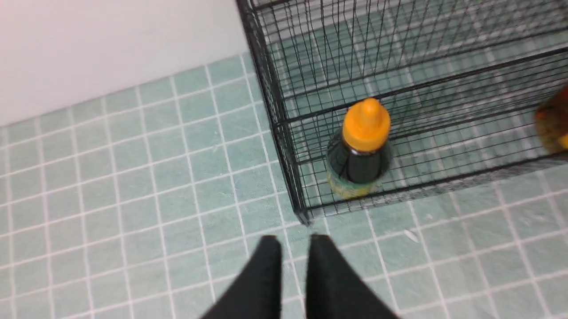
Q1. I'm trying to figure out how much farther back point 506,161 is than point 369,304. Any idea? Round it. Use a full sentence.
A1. The camera's distance to point 506,161 is greater than its distance to point 369,304 by 38cm.

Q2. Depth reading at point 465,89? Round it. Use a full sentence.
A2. Seen from the camera, point 465,89 lies at a depth of 50cm.

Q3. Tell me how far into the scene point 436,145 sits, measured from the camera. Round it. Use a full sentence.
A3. Along the camera's viewing axis, point 436,145 is 48cm out.

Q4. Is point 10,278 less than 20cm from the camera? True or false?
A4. false

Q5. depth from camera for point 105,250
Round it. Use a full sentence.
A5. Measured from the camera, point 105,250 is 49cm away.

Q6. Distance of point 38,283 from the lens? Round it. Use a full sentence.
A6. Point 38,283 lies at roughly 49cm from the camera.

